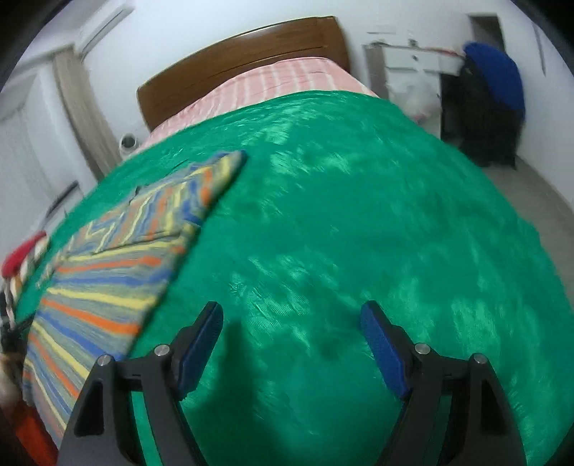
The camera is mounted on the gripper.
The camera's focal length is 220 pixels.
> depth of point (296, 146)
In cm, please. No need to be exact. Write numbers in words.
Twenty-nine centimetres.
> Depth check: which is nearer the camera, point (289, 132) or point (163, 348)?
Point (163, 348).
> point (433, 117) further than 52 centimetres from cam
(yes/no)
Yes.
